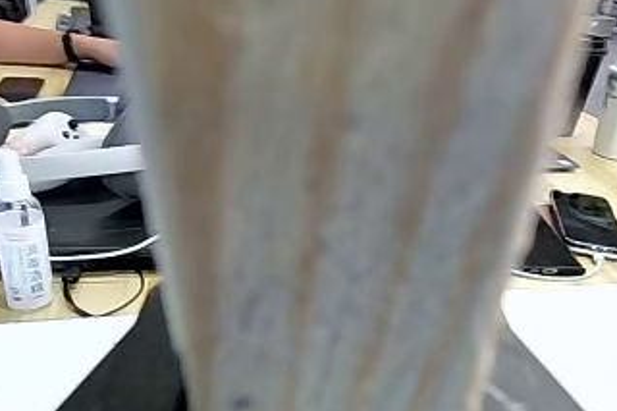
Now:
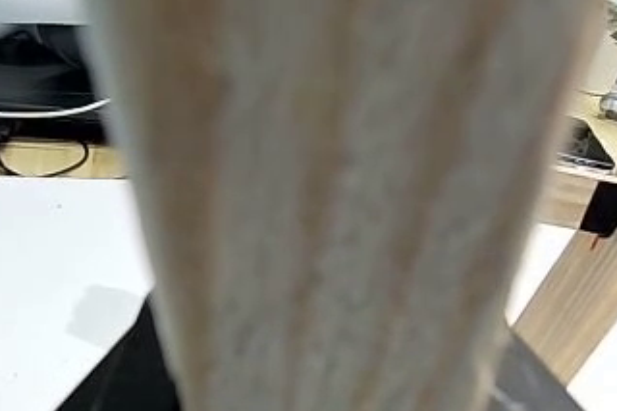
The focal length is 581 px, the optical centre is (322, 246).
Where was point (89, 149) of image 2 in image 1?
[144, 278]
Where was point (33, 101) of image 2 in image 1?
[98, 242]
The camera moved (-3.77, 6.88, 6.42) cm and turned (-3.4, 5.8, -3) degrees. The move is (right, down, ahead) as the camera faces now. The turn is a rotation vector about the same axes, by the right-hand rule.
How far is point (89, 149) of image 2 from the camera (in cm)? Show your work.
Match in image 1: (144, 278)
Lens distortion: small
Without the rotation = (144, 278) rotated by (3.4, -5.8, 3) degrees = (77, 233)
Disparity in y = 233 - 149 = 84 px
Pixels from centre = 233 - 246 = -13 px
Depth = (focal length · move down - pixels from centre · move ahead) / disparity = (581 · 6.88 - (-13) · 6.42) / 84 = (3997.28 - (-83.46)) / 84 = 4080.74 / 84 = 48.6 cm
